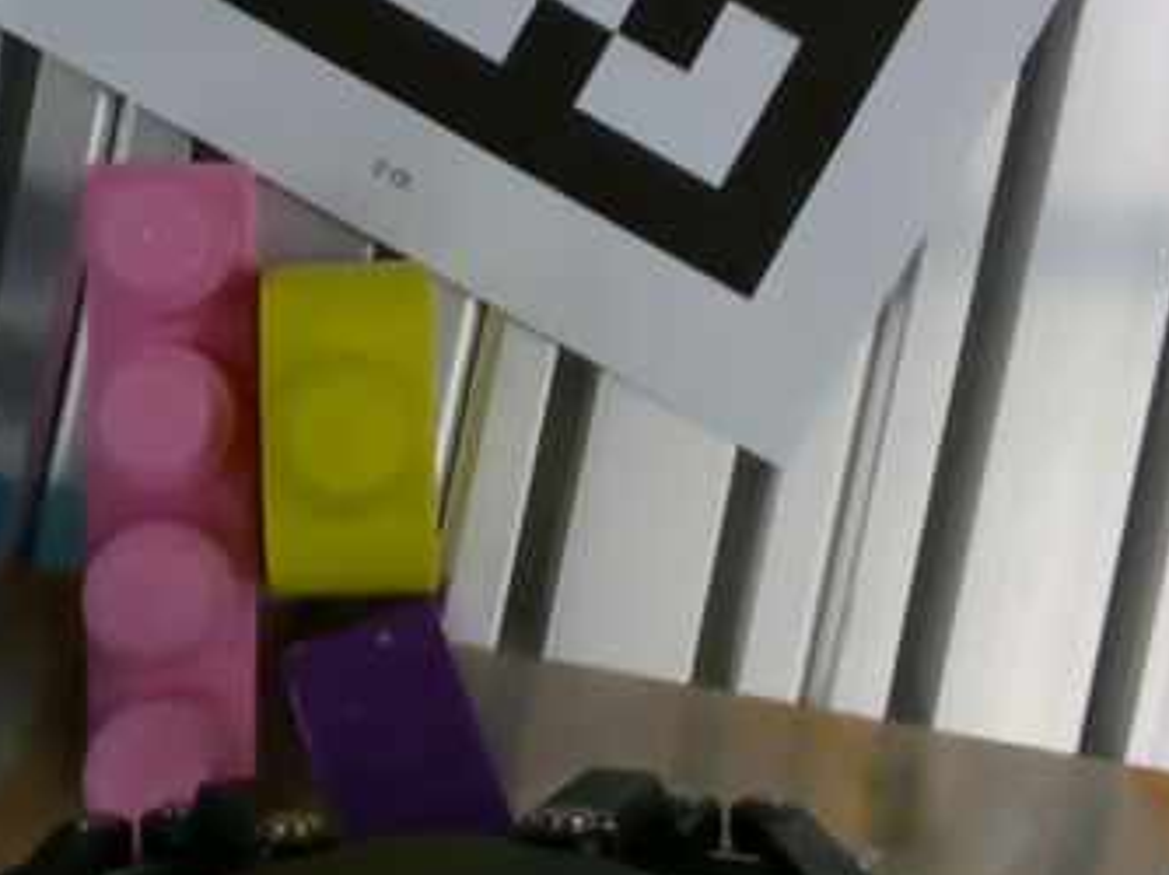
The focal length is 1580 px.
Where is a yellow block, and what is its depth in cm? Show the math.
Location: (348, 432)
Edge pixels: (344, 268), (353, 593)
Size in the image = √((353 - 344)² + (593 - 268)²) = 325 px
Actual size ≈ 5.9 cm
Distance = focal length · actual size / size in the image = 1580 · 5.9 / 325 = 28.7 cm
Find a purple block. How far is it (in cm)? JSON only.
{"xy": [397, 726], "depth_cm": 28.4}
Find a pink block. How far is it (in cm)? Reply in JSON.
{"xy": [166, 474], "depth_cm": 27.6}
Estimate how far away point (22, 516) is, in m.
0.315
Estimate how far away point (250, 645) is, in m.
0.292
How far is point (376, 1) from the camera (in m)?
0.313
